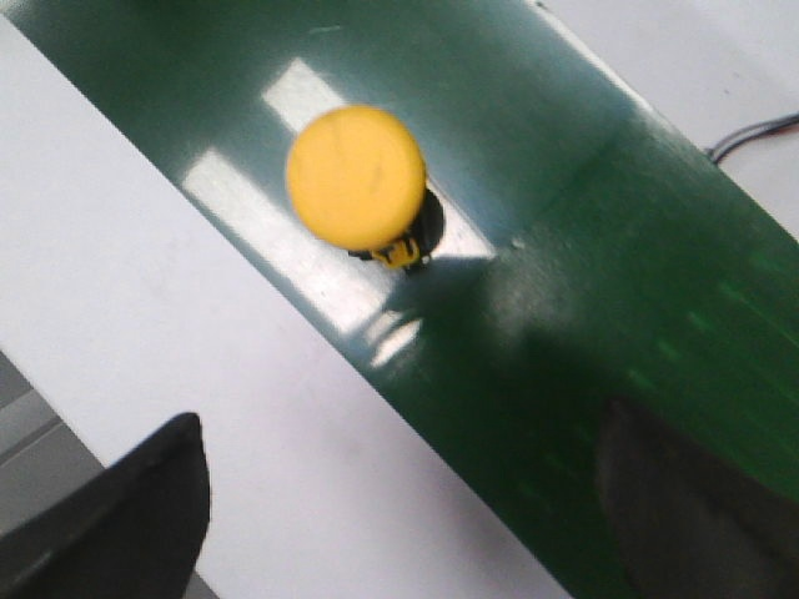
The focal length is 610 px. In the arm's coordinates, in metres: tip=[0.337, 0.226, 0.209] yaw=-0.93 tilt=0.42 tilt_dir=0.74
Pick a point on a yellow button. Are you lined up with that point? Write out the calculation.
Yellow button: at (356, 162)
Going straight down, the gripper lands at: (423, 384)
Offset right in the image ≈ -0.014 m
Offset up in the image ≈ 0.064 m
Image right, in the arm's axes = (cos(yaw), sin(yaw)) = (cos(-0.93), sin(-0.93)) = (0.598, -0.802)
Image up, in the arm's axes = (-sin(yaw), cos(yaw)) = (0.802, 0.598)
Move = offset right × image right + offset up × image up = -0.014 × (0.598, -0.802) + 0.064 × (0.802, 0.598) = (0.043, 0.050) m
New position = tip + move = (0.337, 0.226) + (0.043, 0.050) = (0.380, 0.276) m
Length of the move = √(0.043² + 0.050²) = 0.066 m
Lined up (within 0.02 m)? 0.066 ≥ 0.02, so no
